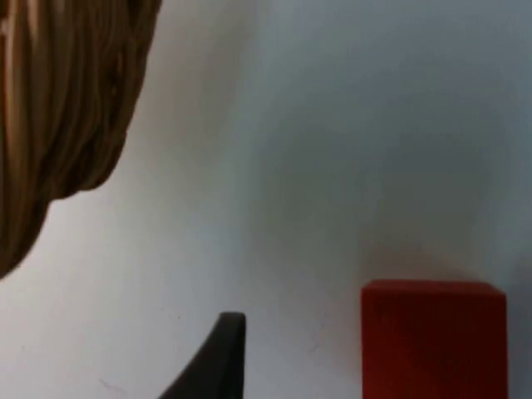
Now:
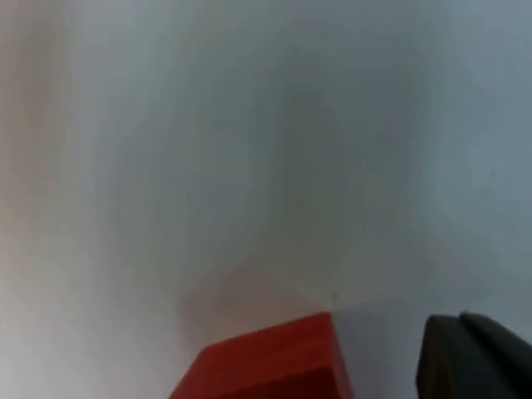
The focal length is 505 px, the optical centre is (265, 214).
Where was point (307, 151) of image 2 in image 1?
[405, 131]
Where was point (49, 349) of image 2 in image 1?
[182, 250]
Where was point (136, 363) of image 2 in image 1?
[243, 272]
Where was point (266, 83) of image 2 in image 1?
[383, 77]
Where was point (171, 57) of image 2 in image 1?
[316, 51]
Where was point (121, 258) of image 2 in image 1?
[249, 192]
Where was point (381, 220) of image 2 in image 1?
[456, 192]
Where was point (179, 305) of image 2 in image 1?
[284, 234]
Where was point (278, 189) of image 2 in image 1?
[377, 157]
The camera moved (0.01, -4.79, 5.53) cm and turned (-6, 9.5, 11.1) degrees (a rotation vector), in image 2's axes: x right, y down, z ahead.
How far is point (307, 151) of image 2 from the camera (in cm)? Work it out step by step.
Match in image 1: (405, 131)
Lens distortion: small
Without the rotation = (405, 131) rotated by (6, -9.5, -11.1) degrees = (297, 61)
Disparity in y = 61 - 151 = -90 px
Pixels from centre = 61 - 214 = -153 px
Depth = (focal length * move down - pixels from centre * move ahead) / disparity = (505 * (-4.79) - (-153) * 5.53) / (-90) = (-2418.95 - (-846.09)) / (-90) = -1572.86 / (-90) = 17.5 cm
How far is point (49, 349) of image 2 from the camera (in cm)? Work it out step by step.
Match in image 1: (182, 250)
Lens distortion: small
Without the rotation = (182, 250) rotated by (6, -9.5, -11.1) degrees = (97, 222)
Disparity in y = 222 - 349 = -127 px
Pixels from centre = 222 - 214 = 8 px
Depth = (focal length * move down - pixels from centre * move ahead) / disparity = (505 * (-4.79) - 8 * 5.53) / (-127) = (-2418.95 - 44.24) / (-127) = -2463.19 / (-127) = 19.4 cm
